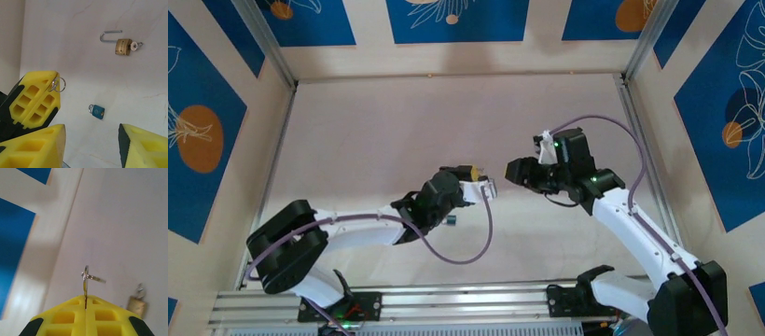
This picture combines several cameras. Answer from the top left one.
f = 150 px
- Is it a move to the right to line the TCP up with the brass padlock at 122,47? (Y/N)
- Y.
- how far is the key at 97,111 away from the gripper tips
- ~21.7cm.
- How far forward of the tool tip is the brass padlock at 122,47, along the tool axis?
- ~19.6cm.
